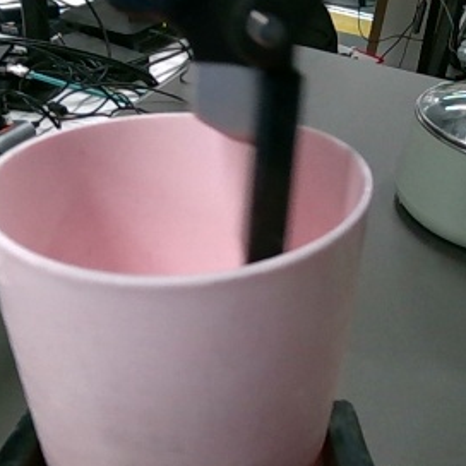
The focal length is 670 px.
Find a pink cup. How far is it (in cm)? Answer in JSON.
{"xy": [177, 376], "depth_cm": 9.4}
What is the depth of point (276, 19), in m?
0.117
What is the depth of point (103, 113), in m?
1.028
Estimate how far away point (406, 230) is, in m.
0.844
